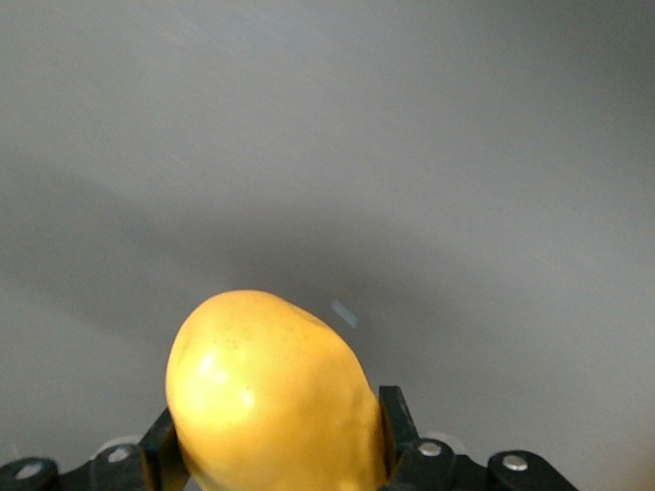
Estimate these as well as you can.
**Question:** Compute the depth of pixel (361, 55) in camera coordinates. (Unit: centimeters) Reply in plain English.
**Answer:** Looks like 23.1 cm.

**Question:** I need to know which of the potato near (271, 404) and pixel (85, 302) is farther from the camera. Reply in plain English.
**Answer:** Probably pixel (85, 302).

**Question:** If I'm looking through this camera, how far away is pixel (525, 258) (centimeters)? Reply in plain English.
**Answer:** I'd estimate 26.7 cm.

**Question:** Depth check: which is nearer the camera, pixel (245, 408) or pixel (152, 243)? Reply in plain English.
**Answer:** Pixel (245, 408), by the look of it.

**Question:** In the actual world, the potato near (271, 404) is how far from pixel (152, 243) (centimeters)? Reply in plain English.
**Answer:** Approximately 16.0 cm.

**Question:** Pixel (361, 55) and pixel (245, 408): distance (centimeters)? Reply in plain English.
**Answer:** Just about 18.5 cm.

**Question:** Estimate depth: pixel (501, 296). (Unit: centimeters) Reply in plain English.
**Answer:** I'd estimate 27.2 cm.

